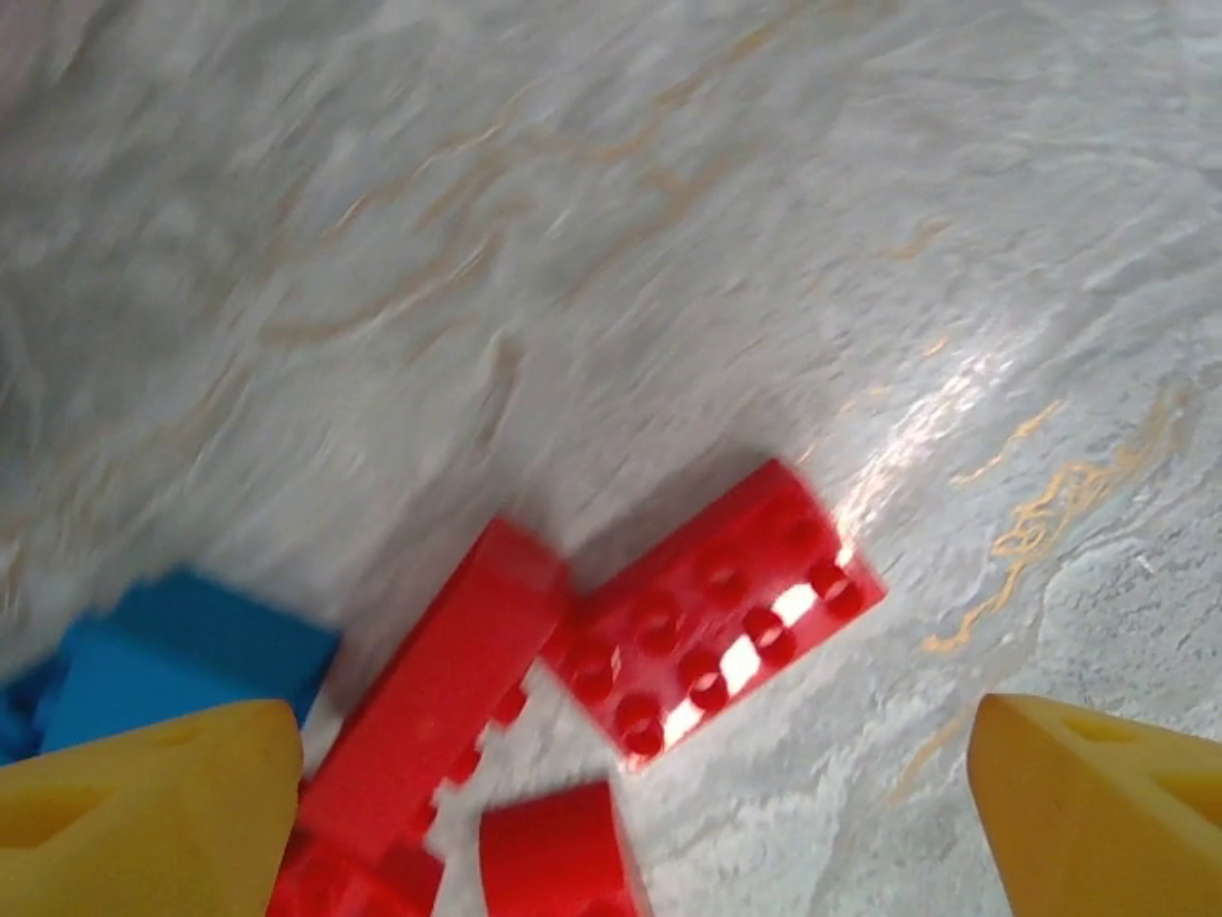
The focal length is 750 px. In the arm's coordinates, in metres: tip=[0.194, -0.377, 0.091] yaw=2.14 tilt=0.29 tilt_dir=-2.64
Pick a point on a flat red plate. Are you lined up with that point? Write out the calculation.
Flat red plate: at (716, 612)
Going straight down, the gripper lands at: (625, 592)
Offset right in the image: about 0.018 m
Offset up in the image: about -0.003 m
Image right, in the arm's axes = (cos(yaw), sin(yaw)) = (cos(2.14), sin(2.14)) = (-0.539, 0.842)
Image up, in the arm's axes = (-sin(yaw), cos(yaw)) = (-0.842, -0.539)
Move = offset right * image right + offset up * image up = 0.018 * (-0.539, 0.842) + (-0.003) * (-0.842, -0.539) = (-0.007, 0.017) m
New position = tip + move = (0.194, -0.377) + (-0.007, 0.017) = (0.187, -0.360) m
Length of the move = sqrt((-0.007)^2 + 0.017^2) = 0.018 m
Lined up (within 0.02 m)? 0.018 < 0.02, so yes
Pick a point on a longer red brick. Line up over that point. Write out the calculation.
Longer red brick: at (430, 705)
Going straight down, the gripper lands at: (625, 592)
Offset right in the image: about -0.036 m
Offset up in the image: about -0.016 m
Image right, in the arm's axes = (cos(yaw), sin(yaw)) = (cos(2.14), sin(2.14)) = (-0.539, 0.842)
Image up, in the arm's axes = (-sin(yaw), cos(yaw)) = (-0.842, -0.539)
Move = offset right * image right + offset up * image up = -0.036 * (-0.539, 0.842) + (-0.016) * (-0.842, -0.539) = (0.033, -0.022) m
New position = tip + move = (0.194, -0.377) + (0.033, -0.022) = (0.227, -0.399) m
Length of the move = sqrt(0.033^2 + (-0.022)^2) = 0.040 m
Lined up to begin with (within 0.02 m)? 0.040 >= 0.02, so no
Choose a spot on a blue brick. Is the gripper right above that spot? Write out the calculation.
Blue brick: at (170, 660)
Going straight down, the gripper lands at: (625, 592)
Offset right in the image: about -0.083 m
Offset up in the image: about -0.007 m
Image right, in the arm's axes = (cos(yaw), sin(yaw)) = (cos(2.14), sin(2.14)) = (-0.539, 0.842)
Image up, in the arm's axes = (-sin(yaw), cos(yaw)) = (-0.842, -0.539)
Move = offset right * image right + offset up * image up = -0.083 * (-0.539, 0.842) + (-0.007) * (-0.842, -0.539) = (0.051, -0.066) m
New position = tip + move = (0.194, -0.377) + (0.051, -0.066) = (0.245, -0.443) m
Length of the move = sqrt(0.051^2 + (-0.066)^2) = 0.083 m
Lined up (within 0.02 m)? 0.083 >= 0.02, so no
